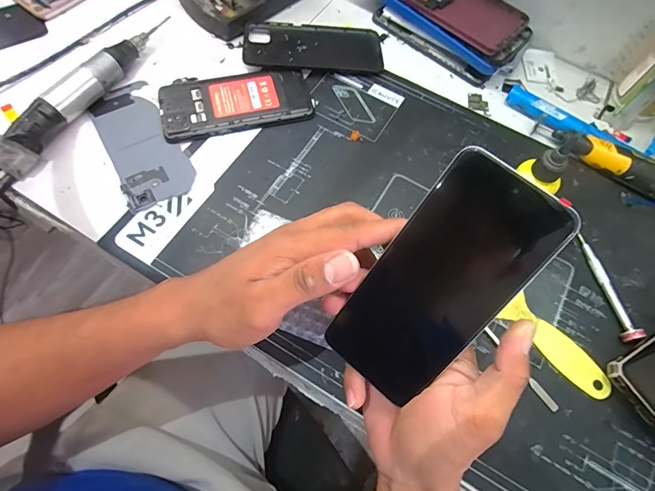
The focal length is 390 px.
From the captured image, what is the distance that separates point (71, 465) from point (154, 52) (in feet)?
1.463

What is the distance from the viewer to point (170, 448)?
1.301ft

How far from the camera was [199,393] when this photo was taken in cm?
49.7

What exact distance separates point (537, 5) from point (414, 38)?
0.143m

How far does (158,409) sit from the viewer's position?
0.441 m

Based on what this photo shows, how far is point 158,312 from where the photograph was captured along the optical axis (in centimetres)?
26.0

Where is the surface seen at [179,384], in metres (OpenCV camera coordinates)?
(-0.187, 0.175, 0.495)

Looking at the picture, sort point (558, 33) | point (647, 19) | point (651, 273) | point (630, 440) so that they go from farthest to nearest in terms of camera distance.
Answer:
1. point (558, 33)
2. point (647, 19)
3. point (651, 273)
4. point (630, 440)

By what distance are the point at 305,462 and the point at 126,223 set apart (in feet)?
1.350

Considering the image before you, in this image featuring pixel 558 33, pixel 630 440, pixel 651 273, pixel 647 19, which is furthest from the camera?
pixel 558 33

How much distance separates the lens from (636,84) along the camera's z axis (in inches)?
16.54

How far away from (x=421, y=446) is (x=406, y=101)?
35.5 cm

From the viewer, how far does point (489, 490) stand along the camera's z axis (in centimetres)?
29.2

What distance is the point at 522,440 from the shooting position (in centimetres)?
30.7

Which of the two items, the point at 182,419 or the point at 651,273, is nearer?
the point at 651,273

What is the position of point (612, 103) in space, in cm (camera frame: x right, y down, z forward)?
(33.5, -16.8, 46.1)

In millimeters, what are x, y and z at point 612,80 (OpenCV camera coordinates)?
(344, -200, 472)

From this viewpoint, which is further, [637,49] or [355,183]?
[637,49]

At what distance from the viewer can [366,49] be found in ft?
1.522

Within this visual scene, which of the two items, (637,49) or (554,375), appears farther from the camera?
(637,49)

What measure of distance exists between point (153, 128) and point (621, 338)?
48.1 centimetres

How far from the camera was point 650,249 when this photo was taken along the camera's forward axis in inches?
15.06

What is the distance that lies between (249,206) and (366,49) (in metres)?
0.246
